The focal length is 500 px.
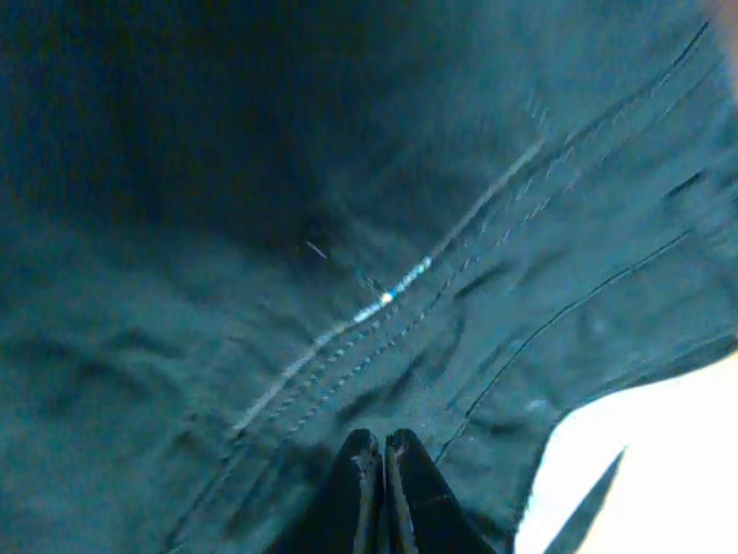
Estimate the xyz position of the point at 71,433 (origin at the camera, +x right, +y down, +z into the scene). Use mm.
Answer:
(-87, 46, 148)

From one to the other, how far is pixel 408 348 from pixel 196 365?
71 millimetres

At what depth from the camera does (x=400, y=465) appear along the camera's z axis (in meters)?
0.075

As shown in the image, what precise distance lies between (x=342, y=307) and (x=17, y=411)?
3.84 inches

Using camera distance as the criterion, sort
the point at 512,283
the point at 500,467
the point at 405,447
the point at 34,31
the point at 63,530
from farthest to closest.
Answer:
the point at 500,467, the point at 512,283, the point at 63,530, the point at 34,31, the point at 405,447

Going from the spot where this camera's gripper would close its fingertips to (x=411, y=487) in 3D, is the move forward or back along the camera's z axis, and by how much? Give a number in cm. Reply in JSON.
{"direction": "back", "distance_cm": 2.7}

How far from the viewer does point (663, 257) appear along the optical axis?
8.66 inches

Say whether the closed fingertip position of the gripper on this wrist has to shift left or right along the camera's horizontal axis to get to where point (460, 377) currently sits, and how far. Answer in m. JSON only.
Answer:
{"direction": "right", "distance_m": 0.033}

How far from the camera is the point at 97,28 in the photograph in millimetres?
130

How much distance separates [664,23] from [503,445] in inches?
7.31

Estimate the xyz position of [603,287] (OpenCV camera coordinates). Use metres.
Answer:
(0.100, 0.004, 0.209)

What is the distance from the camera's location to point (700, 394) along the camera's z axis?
256 mm

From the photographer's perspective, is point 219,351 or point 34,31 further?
point 219,351

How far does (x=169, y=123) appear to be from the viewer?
0.456 ft

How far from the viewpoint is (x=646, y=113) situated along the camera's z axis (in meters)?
0.204

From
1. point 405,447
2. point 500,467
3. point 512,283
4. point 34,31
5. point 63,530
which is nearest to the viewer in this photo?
point 405,447

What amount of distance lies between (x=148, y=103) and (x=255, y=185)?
3.6 centimetres

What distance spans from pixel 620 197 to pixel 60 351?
0.684ft

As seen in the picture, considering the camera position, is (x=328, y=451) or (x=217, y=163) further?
(x=328, y=451)

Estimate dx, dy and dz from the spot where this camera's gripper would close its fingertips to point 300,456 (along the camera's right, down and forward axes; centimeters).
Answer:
(-2.5, 2.8, 7.7)

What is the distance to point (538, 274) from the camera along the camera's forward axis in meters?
0.194

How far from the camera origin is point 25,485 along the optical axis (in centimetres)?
14.5

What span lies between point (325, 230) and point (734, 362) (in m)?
0.240

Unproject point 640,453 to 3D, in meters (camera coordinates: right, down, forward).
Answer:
(0.138, 0.090, 0.248)

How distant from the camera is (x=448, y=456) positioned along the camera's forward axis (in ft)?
0.650

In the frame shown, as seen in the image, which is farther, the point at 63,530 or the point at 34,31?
the point at 63,530

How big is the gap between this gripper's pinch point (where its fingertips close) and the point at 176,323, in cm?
8.5
